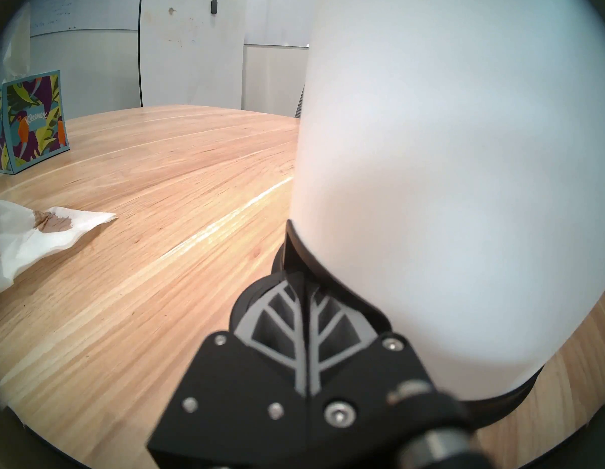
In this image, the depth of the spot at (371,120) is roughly 66 millimetres.
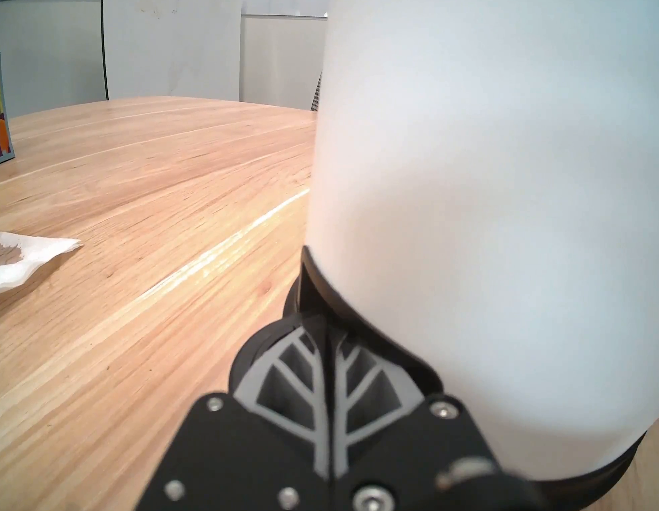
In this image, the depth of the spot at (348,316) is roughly 98 millimetres.
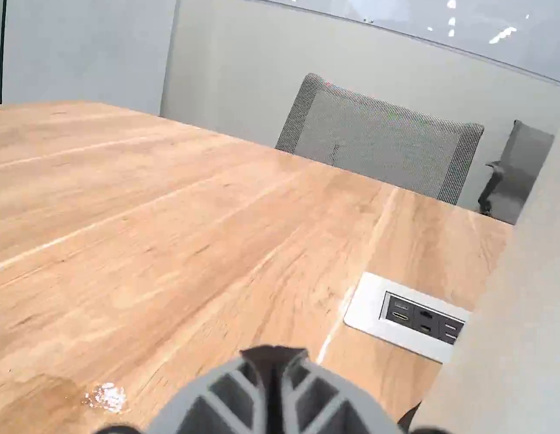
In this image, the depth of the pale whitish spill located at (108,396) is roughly 236 millimetres.
